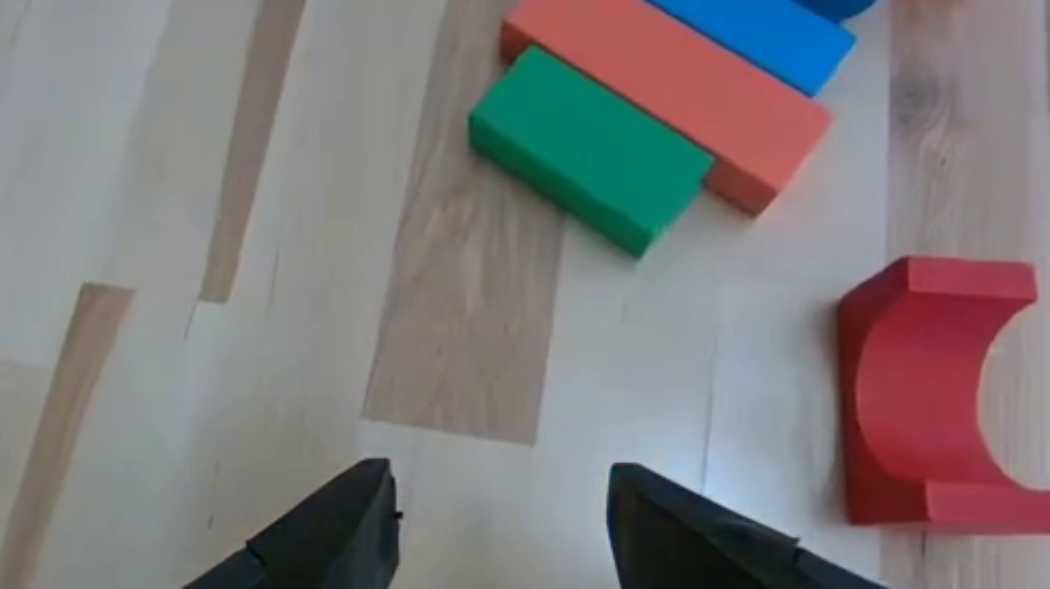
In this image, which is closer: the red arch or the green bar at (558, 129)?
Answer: The red arch.
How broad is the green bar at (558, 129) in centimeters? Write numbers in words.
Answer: Three centimetres.
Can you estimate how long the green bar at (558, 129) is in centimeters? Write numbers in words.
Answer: Six centimetres.
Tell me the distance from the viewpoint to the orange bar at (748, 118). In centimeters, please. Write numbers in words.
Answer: Eighteen centimetres.
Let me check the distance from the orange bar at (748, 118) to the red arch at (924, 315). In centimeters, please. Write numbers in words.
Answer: Seven centimetres.
